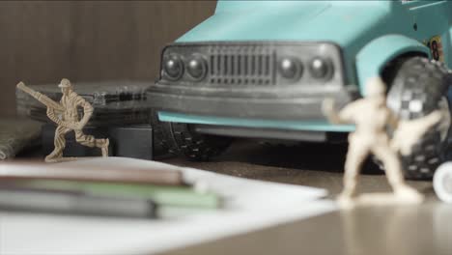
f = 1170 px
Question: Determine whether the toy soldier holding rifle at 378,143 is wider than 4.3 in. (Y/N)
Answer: N

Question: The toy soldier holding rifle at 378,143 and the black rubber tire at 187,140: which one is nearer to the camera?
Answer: the toy soldier holding rifle

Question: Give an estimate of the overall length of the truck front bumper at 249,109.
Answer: about 4.1 in

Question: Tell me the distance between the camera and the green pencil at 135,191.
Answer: about 20.0 in

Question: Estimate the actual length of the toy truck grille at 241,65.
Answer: about 1.3 in

